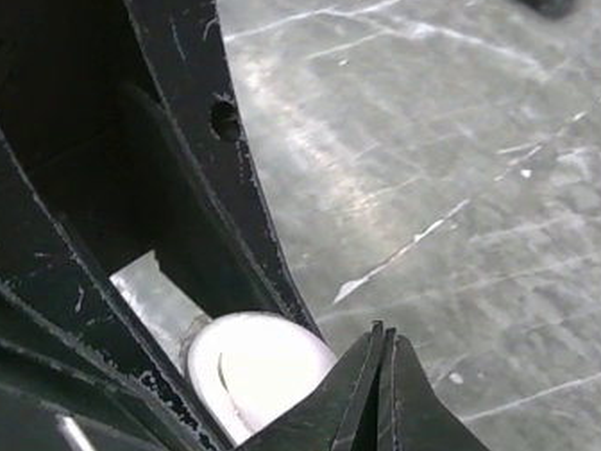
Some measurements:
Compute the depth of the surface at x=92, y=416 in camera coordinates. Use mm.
177 millimeters

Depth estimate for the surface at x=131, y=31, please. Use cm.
14.4 centimeters

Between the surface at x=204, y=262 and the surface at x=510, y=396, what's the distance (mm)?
304 millimeters

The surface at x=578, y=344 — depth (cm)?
42.7 centimeters

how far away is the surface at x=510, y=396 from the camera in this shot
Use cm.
42.3 centimeters

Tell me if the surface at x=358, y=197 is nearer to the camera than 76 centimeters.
yes

